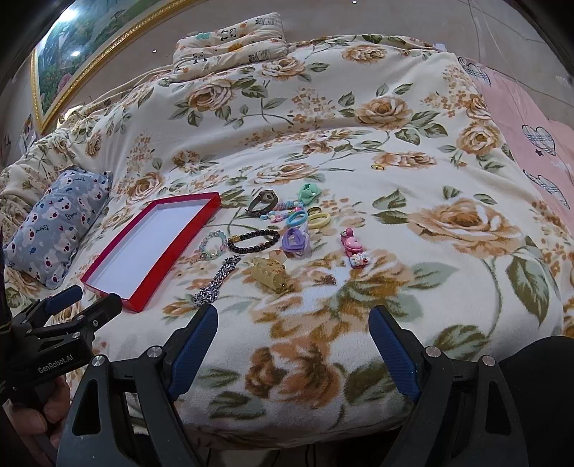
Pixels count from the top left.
- Could you check if the point at [118, 201] is closer to the camera than 1 m? (yes/no)
- Yes.
- What's the straight distance from the point at [194, 97] over to the point at [267, 200] (m)?
- 0.542 m.
- What distance separates the point at [470, 272] from the point at [349, 236] (m)?
- 0.151 m.
- I want to know how far the point at [267, 200] is from the camera. [m]
- 0.403 m.
